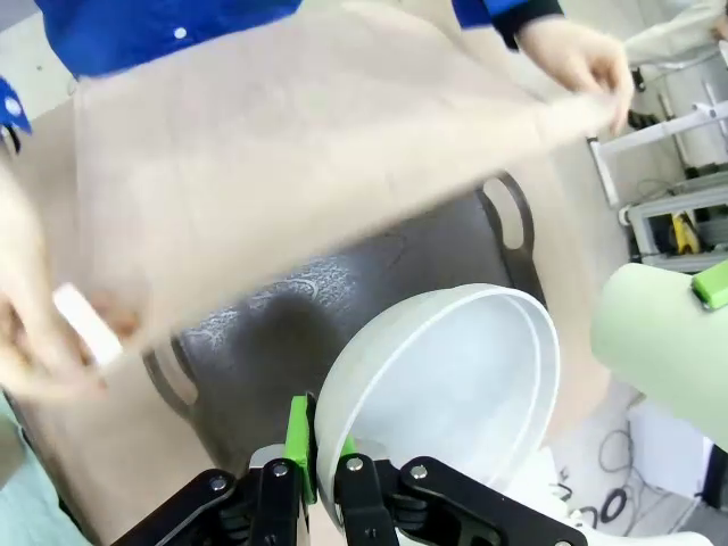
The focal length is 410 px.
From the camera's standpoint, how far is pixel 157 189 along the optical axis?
352 millimetres

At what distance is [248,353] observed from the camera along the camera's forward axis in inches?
14.76

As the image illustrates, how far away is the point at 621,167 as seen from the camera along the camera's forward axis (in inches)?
66.09

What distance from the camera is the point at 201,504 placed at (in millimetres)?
88

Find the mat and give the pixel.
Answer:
(307, 171)

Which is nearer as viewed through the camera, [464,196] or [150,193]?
[150,193]

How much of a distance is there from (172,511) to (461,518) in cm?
7.1

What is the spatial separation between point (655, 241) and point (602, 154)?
1.567 ft

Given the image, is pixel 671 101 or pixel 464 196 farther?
pixel 671 101

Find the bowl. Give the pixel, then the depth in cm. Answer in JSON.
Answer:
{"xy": [443, 393], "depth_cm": 16.3}

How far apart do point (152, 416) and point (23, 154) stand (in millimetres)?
305

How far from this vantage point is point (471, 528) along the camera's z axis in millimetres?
82

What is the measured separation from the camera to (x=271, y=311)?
15.00 inches

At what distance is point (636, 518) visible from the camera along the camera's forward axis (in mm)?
1761

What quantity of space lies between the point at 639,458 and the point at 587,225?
4.188ft

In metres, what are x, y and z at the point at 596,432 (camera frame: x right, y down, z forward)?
(1.135, 0.714, 1.626)

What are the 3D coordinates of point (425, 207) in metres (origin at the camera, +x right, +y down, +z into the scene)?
(0.074, -0.078, 0.426)

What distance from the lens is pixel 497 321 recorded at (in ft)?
0.494
